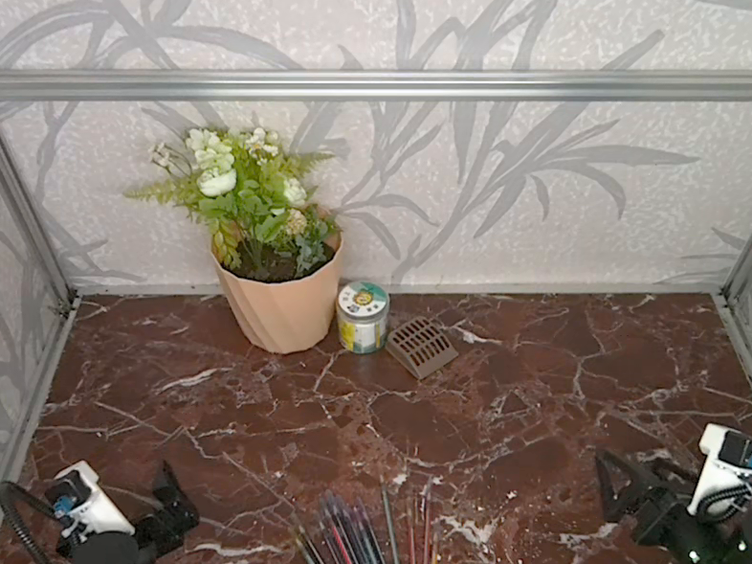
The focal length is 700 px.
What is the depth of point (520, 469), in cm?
101.4
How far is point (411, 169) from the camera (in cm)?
109.6
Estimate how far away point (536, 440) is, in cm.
104.4
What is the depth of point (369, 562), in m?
0.914
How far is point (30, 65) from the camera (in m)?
0.952
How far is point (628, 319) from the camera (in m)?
1.200
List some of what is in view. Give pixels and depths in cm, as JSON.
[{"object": "brown slotted plastic piece", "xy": [418, 346], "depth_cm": 112.9}, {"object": "terracotta pot with plant", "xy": [276, 253], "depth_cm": 106.2}, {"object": "yellow green tin can", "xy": [363, 306], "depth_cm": 109.6}]
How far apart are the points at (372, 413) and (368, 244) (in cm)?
30.5
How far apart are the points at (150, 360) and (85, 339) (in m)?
0.128
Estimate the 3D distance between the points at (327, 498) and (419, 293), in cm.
42.0
